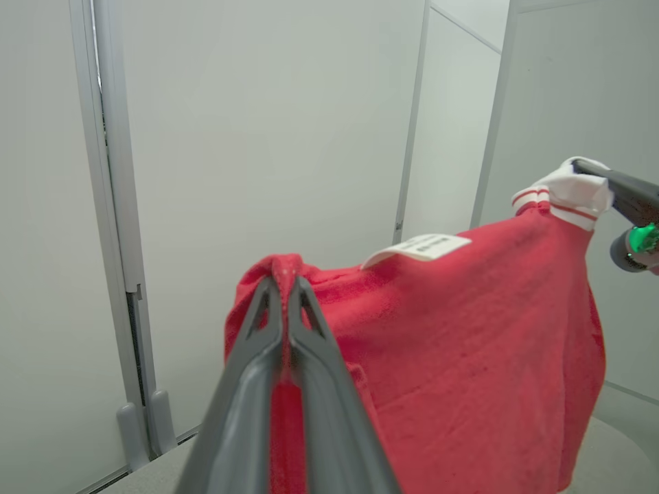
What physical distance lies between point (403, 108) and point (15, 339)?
1151mm

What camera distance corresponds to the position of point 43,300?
19.60 inches

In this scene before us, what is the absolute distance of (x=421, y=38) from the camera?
1.08m

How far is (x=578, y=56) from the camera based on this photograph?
2.656ft

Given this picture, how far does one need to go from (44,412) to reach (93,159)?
1.511 ft

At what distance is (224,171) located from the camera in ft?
2.26

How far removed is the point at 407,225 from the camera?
136.9 cm

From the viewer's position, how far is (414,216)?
4.555 feet

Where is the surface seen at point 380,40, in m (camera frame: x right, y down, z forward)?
(0.142, -0.575, 0.943)

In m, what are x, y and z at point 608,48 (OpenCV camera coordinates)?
(0.620, -0.443, 0.781)

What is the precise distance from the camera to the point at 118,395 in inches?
25.65

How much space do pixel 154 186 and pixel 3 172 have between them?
221 mm

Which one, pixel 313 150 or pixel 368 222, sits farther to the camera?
pixel 368 222

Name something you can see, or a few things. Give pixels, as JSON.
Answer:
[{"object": "white sleeve", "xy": [565, 196]}]

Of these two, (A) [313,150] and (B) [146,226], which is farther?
(A) [313,150]

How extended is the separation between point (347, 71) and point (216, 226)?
53.2 centimetres

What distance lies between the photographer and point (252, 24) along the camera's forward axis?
25.01 inches

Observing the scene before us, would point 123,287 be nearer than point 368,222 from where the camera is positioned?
Yes
